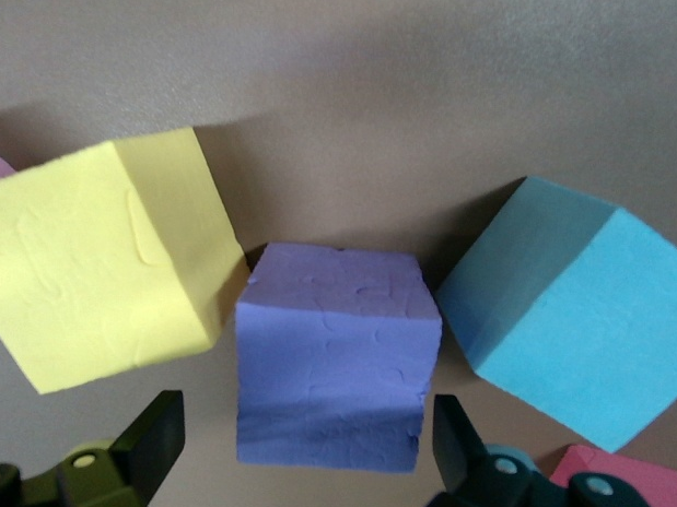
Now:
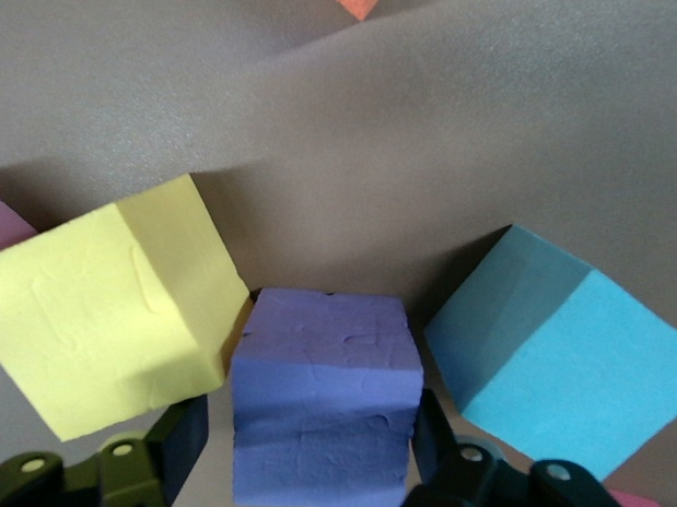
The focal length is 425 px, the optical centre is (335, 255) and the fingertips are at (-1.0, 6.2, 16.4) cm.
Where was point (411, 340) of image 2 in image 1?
[427, 292]
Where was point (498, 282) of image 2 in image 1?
[515, 232]
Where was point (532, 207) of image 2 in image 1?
[550, 155]
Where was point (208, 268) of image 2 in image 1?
[205, 224]
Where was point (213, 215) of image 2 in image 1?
[213, 171]
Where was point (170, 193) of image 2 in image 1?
[169, 141]
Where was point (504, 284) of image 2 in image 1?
[522, 234]
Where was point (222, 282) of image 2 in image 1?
[221, 242]
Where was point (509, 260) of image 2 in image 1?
[525, 209]
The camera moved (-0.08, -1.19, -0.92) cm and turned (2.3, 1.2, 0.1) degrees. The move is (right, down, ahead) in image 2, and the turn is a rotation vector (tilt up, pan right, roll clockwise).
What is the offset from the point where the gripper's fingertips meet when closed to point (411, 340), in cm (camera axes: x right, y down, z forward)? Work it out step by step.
Match in image 1: (427, 292)
Lens distortion: small
With the camera's turn undone = (427, 292) rotated by (-2.3, -1.2, -0.1) degrees = (418, 309)
Shift in y = 309 - 340 = -31 px
Pixels from centre = 309 - 255 = 54 px
Depth = (focal length * move down - pixels from centre * move ahead) / shift = (425 * (-1.19) - 54 * (-0.92)) / (-31) = (-505.75 - (-49.68)) / (-31) = -456.07 / (-31) = 14.7 cm
Right of the camera = (x - centre x) * depth / focal length = (411 - 335) * 14.7 / 425 = 2.6 cm
Down from the camera = (y - centre y) * depth / focal length = (340 - 255) * 14.7 / 425 = 2.9 cm
Offset = (right, down, depth) - fingertips = (2.6, 2.9, 14.7) - (-1.0, 6.2, 16.4) = (3.6, -3.3, -1.7) cm
Between the fingers? no
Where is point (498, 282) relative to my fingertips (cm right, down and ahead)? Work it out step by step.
Match in image 1: (515, 232)
Lens distortion: small
With the camera's turn undone = (515, 232) rotated by (-2.3, -1.2, -0.1) degrees = (504, 249)
Shift in y = 249 - 282 = -33 px
Pixels from centre = 249 - 255 = -6 px
Depth = (focal length * move down - pixels from centre * move ahead) / shift = (425 * (-1.19) - (-6) * (-0.92)) / (-33) = (-505.75 - 5.52) / (-33) = -511.27 / (-33) = 15.5 cm
Right of the camera = (x - centre x) * depth / focal length = (498 - 335) * 15.5 / 425 = 5.9 cm
Down from the camera = (y - centre y) * depth / focal length = (282 - 255) * 15.5 / 425 = 1.0 cm
Offset = (right, down, depth) - fingertips = (5.9, 1.0, 15.5) - (-1.0, 6.2, 16.4) = (6.9, -5.2, -0.9) cm
Between the fingers? no
